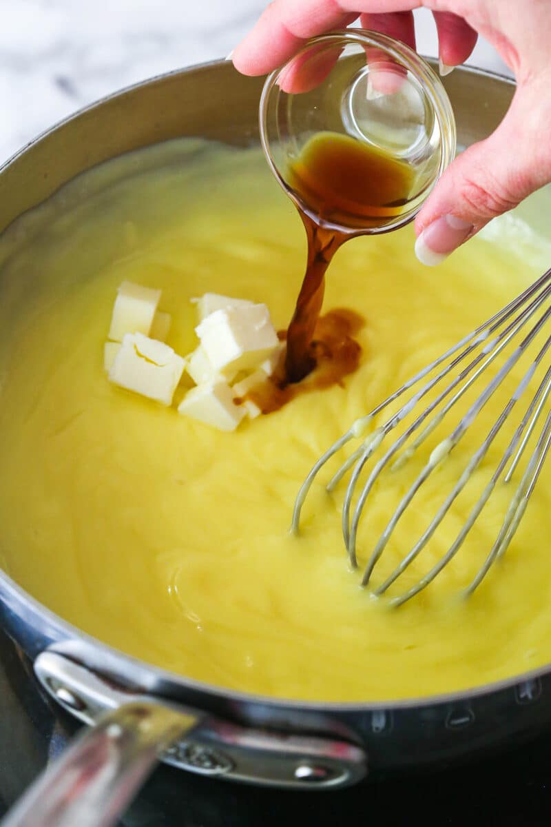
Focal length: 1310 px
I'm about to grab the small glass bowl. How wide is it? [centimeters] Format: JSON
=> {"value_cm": 6.2}
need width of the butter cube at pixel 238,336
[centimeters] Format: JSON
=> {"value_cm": 2.0}
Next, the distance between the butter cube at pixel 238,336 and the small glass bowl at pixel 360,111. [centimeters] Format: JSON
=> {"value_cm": 8.2}
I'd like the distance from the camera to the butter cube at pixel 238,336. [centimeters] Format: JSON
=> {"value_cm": 42.3}
